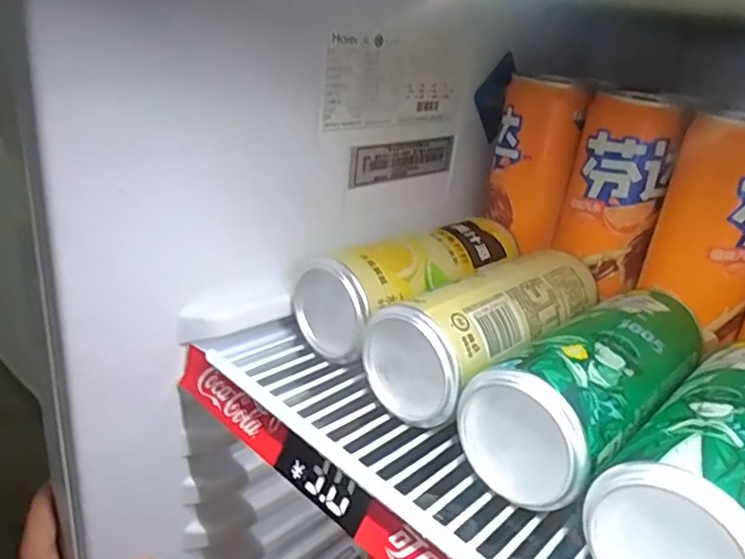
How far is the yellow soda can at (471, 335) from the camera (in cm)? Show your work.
Opposite edges: (379, 402), (565, 252)
Actual span ≈ 12.2 cm
Span in the image = √((565 - 379)² + (402 - 252)²) = 239 px
Focal length ≈ 580 px
Depth = focal length × actual span / span in the image = 580 × 12.2 / 239 = 29.6 cm
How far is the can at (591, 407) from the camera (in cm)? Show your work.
Opposite edges: (659, 290), (483, 483)
Actual span ≈ 11.8 cm
Span in the image = √((659 - 483)² + (483 - 290)²) = 261 px
Depth = focal length × actual span / span in the image = 580 × 11.8 / 261 = 26.2 cm
